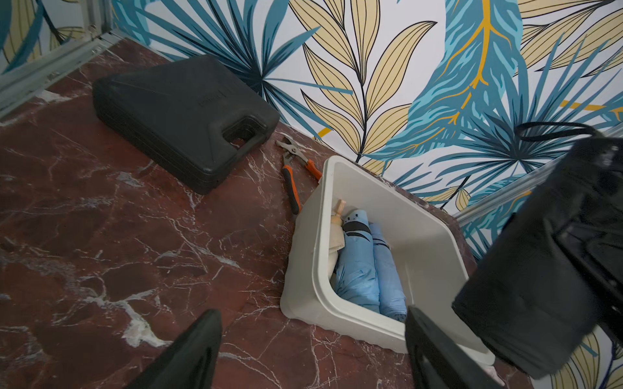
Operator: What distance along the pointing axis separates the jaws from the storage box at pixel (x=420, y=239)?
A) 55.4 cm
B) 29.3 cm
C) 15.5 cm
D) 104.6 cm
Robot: B)
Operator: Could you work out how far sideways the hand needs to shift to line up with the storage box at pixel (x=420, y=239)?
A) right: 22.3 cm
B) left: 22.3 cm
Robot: A)
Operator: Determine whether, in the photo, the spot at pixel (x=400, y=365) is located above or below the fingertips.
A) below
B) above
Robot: A)
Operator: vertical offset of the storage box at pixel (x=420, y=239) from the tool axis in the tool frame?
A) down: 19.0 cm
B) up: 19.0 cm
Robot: A)
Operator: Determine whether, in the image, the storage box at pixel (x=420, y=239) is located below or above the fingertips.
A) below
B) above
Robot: B)
